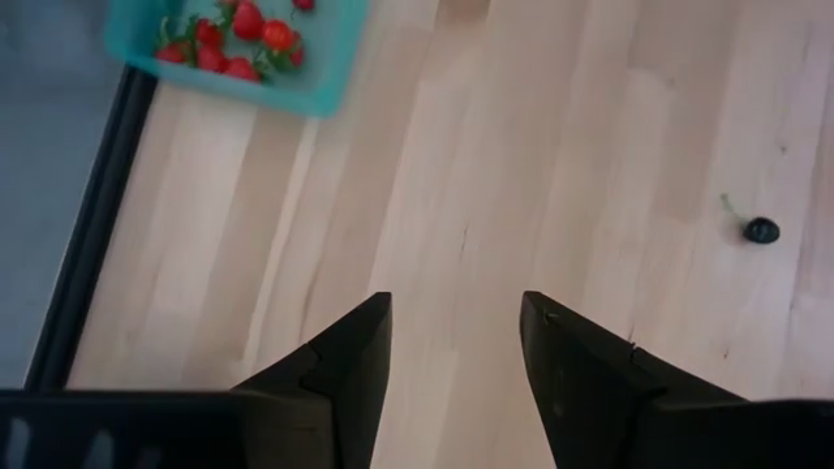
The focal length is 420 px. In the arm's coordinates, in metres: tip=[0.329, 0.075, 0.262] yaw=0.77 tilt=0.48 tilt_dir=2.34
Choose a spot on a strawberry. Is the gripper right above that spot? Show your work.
Strawberry: pixel (248, 24)
Where the gripper would land: (434, 300)
Offset right in the picture ≈ -0.164 m
Offset up in the picture ≈ 0.244 m
Picture right, in the arm's axes = (cos(yaw), sin(yaw)) = (cos(0.77), sin(0.77)) = (0.718, 0.696)
Picture up, in the arm's axes = (-sin(yaw), cos(yaw)) = (-0.696, 0.718)
Move = offset right * picture right + offset up * picture up = -0.164 * (0.718, 0.696) + 0.244 * (-0.696, 0.718) = (-0.288, 0.061) m
Target = tip + move = (0.329, 0.075) + (-0.288, 0.061) = (0.041, 0.136) m
Distance to move = sqrt((-0.288)^2 + 0.061^2) = 0.294 m
Lined up (within 0.02 m)? 0.294 >= 0.02, so no
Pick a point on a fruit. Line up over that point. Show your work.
Fruit: pixel (279, 37)
Where the gripper would land: (434, 300)
Offset right in the picture ≈ -0.129 m
Offset up in the picture ≈ 0.218 m
Picture right, in the arm's axes = (cos(yaw), sin(yaw)) = (cos(0.77), sin(0.77)) = (0.718, 0.696)
Picture up, in the arm's axes = (-sin(yaw), cos(yaw)) = (-0.696, 0.718)
Move = offset right * picture right + offset up * picture up = -0.129 * (0.718, 0.696) + 0.218 * (-0.696, 0.718) = (-0.244, 0.067) m
Target = tip + move = (0.329, 0.075) + (-0.244, 0.067) = (0.085, 0.142) m
Distance to move = sqrt((-0.244)^2 + 0.067^2) = 0.253 m
Lined up already (within 0.02 m)? 0.253 >= 0.02, so no
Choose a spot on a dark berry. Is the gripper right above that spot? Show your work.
Dark berry: pixel (760, 232)
Where the gripper would land: (434, 300)
Offset right in the picture ≈ 0.286 m
Offset up in the picture ≈ 0.057 m
Picture right, in the arm's axes = (cos(yaw), sin(yaw)) = (cos(0.77), sin(0.77)) = (0.718, 0.696)
Picture up, in the arm's axes = (-sin(yaw), cos(yaw)) = (-0.696, 0.718)
Move = offset right * picture right + offset up * picture up = 0.286 * (0.718, 0.696) + 0.057 * (-0.696, 0.718) = (0.166, 0.240) m
Target = tip + move = (0.329, 0.075) + (0.166, 0.240) = (0.495, 0.315) m
Distance to move = sqrt(0.166^2 + 0.240^2) = 0.292 m
Lined up (within 0.02 m)? 0.292 >= 0.02, so no
